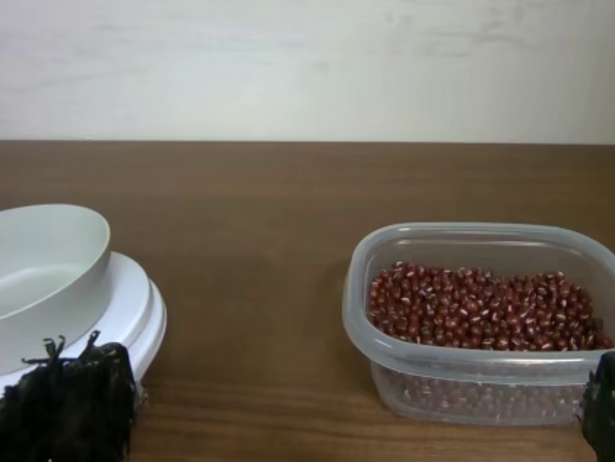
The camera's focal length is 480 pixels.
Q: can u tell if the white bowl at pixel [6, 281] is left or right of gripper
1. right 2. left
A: 2.
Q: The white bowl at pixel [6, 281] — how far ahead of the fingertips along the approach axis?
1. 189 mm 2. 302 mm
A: 1.
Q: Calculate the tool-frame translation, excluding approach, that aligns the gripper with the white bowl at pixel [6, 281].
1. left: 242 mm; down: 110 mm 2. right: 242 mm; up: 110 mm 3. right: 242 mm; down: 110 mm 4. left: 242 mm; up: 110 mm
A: 1.
